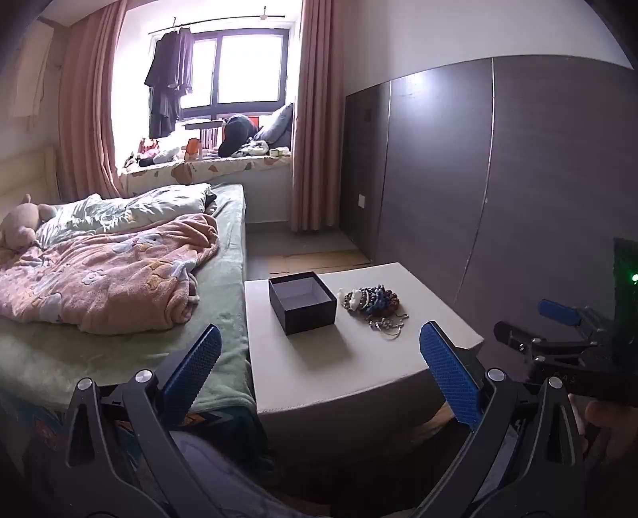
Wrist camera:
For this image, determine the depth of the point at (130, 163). 168.4cm
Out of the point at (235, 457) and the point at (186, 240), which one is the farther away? the point at (186, 240)
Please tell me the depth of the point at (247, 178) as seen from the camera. 187.5cm
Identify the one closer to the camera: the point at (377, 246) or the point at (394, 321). the point at (394, 321)
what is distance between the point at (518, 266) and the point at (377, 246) 100.4cm
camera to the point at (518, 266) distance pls 60.2cm
